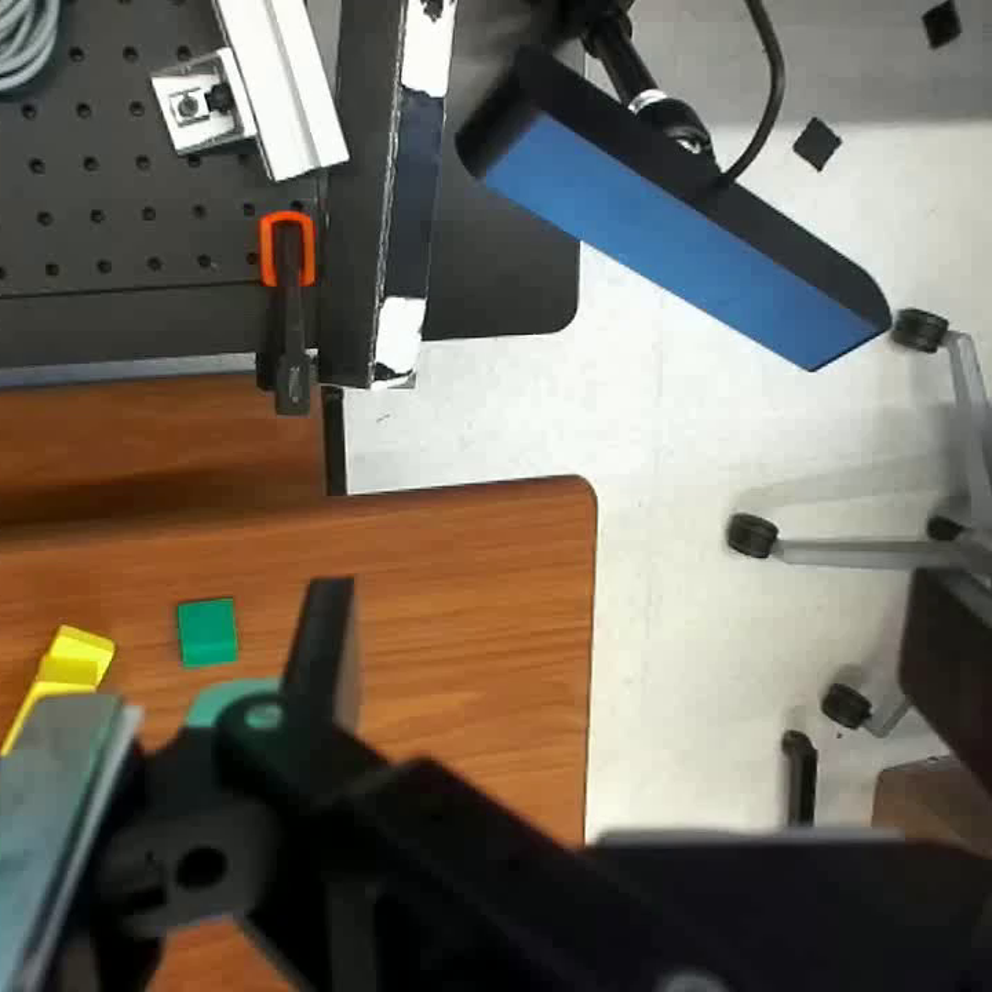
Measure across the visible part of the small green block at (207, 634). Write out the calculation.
Real size ≈ 3.7 cm
Endpoints: (203, 600), (211, 666)
Size in the image = √((211 − 203)² + (666 − 600)²) = 66 px
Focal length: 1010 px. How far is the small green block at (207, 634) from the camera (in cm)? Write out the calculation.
Depth = focal length × real size / size in the image = 1010 × 3.7 / 66 = 56.6 cm
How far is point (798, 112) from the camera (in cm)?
129.0
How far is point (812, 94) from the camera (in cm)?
128.8
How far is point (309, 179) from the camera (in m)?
0.52
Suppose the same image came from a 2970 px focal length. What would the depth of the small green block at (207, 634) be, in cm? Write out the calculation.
Depth = focal length × real size / size in the image = 2970 × 3.7 / 66 = 166.5 cm
